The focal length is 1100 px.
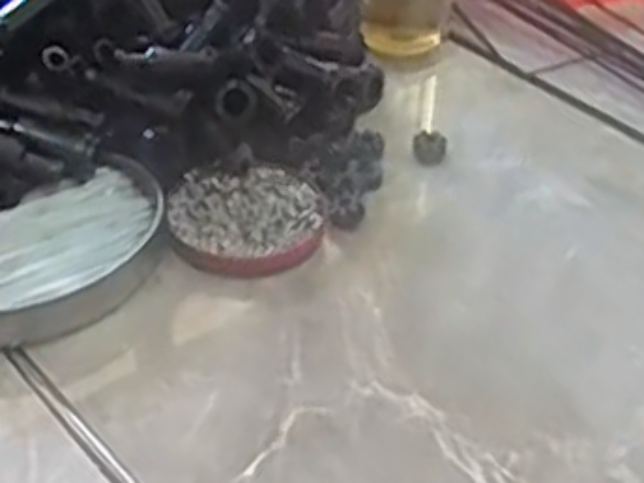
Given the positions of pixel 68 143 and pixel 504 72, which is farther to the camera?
pixel 504 72

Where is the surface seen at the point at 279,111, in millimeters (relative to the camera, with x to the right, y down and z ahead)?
(-24, -74, 619)

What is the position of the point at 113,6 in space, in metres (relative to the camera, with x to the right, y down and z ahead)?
(-0.113, -0.127, 0.587)

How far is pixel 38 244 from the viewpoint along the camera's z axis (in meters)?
0.523

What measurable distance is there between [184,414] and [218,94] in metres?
0.193

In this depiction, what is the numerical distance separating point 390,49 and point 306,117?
0.110 meters

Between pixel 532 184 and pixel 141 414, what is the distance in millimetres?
257

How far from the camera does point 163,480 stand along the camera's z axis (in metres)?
0.442

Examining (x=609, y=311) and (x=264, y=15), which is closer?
(x=609, y=311)

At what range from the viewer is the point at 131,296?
524mm

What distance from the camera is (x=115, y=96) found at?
579 millimetres

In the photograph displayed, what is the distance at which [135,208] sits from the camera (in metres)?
0.548

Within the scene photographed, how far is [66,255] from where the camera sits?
514 millimetres

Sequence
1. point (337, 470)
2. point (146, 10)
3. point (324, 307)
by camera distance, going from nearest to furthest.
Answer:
1. point (337, 470)
2. point (324, 307)
3. point (146, 10)

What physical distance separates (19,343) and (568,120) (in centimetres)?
34.5

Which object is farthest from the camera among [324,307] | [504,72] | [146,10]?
[504,72]

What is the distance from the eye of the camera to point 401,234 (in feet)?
1.850

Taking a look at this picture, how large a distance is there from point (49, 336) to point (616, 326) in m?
0.265

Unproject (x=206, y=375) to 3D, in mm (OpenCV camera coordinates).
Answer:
(-51, 59, 485)

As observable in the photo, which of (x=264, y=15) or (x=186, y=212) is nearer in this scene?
(x=186, y=212)

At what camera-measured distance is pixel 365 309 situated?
0.524 m

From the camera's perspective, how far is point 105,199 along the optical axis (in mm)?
554

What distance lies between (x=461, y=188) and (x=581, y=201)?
0.211 feet
